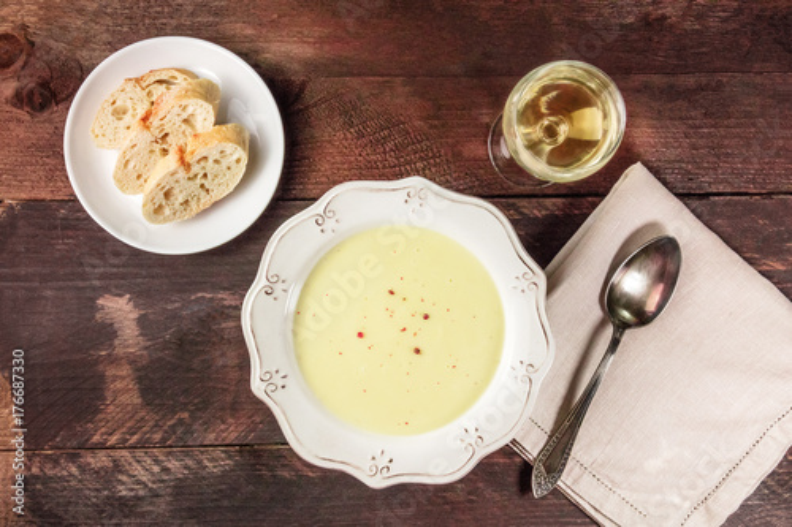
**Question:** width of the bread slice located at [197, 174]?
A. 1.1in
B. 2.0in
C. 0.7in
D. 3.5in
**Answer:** B. 2.0in

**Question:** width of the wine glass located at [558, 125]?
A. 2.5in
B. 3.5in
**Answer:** B. 3.5in

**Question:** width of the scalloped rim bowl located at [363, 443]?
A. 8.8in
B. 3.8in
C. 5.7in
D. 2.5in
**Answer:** A. 8.8in

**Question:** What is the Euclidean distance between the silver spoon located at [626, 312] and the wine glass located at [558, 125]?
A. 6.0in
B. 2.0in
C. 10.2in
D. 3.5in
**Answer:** A. 6.0in

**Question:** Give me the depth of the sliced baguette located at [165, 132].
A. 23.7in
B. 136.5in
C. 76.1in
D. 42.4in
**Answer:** A. 23.7in

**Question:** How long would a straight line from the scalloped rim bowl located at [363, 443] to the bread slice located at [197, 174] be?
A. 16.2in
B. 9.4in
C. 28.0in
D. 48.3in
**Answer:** B. 9.4in

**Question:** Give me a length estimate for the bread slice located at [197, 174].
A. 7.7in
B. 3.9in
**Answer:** B. 3.9in

